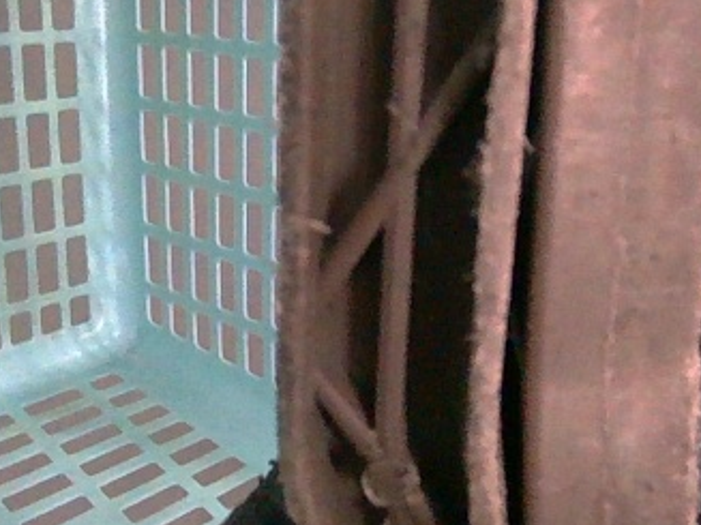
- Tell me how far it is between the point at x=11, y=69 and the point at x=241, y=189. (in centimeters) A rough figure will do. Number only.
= 10
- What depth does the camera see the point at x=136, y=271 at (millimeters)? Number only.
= 373
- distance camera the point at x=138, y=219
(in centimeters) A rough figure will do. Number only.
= 36
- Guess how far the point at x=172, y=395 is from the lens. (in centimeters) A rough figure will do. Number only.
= 36
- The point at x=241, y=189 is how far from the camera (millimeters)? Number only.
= 311
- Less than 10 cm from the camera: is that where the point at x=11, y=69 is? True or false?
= False.
